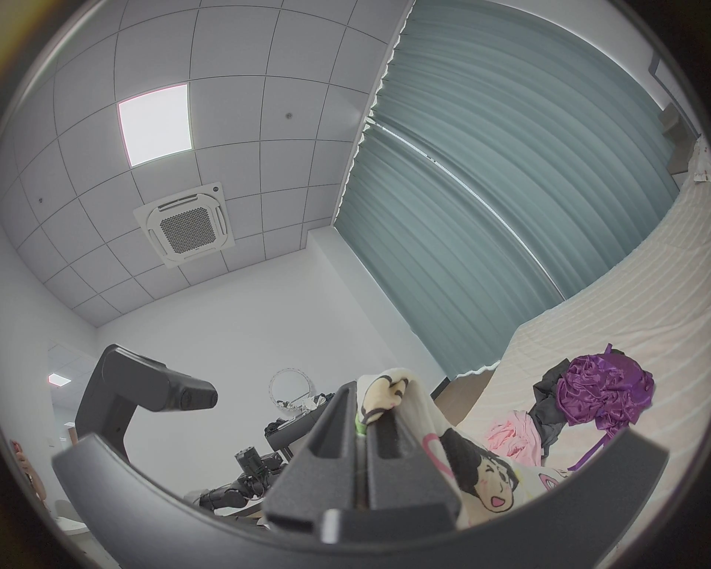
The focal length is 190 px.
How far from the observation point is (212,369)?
1787 mm

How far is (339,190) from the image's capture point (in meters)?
2.57

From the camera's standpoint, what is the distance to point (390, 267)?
2.40 m

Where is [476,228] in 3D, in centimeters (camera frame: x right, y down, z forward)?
(100.1, -46.3, 138.9)

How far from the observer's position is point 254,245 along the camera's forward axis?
8.052ft

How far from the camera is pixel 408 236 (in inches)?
79.36

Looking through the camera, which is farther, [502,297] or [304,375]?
[304,375]

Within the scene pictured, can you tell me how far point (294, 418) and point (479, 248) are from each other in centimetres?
239.2

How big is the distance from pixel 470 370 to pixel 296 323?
223.6 centimetres

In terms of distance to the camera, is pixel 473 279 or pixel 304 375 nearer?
pixel 473 279

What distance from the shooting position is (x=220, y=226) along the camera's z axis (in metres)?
1.85

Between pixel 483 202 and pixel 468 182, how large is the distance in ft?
0.68

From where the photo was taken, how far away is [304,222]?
271.0cm

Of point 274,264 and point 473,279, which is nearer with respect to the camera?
point 473,279

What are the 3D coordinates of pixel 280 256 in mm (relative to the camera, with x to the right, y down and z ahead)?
(-1194, -443, 2911)

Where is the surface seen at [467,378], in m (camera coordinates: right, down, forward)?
(1.321, 1.098, 1.913)

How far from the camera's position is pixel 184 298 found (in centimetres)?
208.1

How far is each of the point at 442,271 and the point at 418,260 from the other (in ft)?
1.01

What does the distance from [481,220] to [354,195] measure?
5.482ft

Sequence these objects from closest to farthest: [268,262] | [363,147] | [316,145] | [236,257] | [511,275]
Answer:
[511,275]
[316,145]
[363,147]
[236,257]
[268,262]

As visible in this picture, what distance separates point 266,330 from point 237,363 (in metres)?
0.54

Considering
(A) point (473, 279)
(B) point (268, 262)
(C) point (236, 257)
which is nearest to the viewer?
(A) point (473, 279)

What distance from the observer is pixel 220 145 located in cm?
121.7
